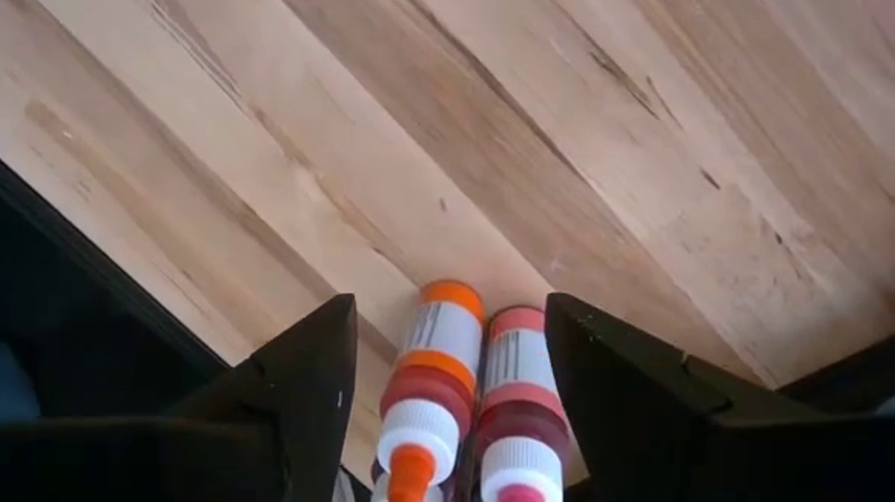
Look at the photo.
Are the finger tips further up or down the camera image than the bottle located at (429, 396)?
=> Up
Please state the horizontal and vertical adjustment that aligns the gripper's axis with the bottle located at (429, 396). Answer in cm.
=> left 0.5 and down 6.3
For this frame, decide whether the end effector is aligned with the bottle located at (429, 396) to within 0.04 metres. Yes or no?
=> No
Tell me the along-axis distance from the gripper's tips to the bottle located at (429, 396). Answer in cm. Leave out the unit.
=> 4.9
